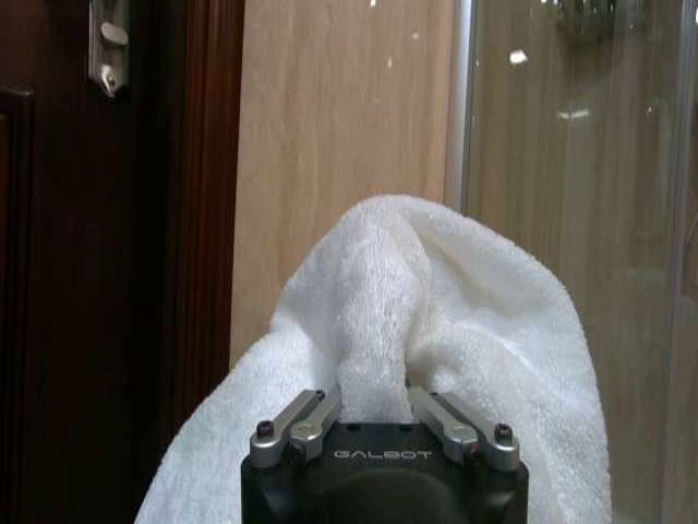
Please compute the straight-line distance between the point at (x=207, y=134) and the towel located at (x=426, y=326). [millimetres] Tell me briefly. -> About 345mm apart.
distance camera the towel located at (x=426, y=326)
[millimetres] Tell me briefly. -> Estimated at 193mm.
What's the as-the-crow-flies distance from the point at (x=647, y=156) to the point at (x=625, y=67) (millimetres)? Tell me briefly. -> About 120mm, straight-line.
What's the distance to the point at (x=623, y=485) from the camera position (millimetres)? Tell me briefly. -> Close to 565mm.
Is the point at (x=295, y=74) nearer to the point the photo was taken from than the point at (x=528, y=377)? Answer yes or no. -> no
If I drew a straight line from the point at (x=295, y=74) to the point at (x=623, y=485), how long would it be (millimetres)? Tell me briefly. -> About 704mm, straight-line.
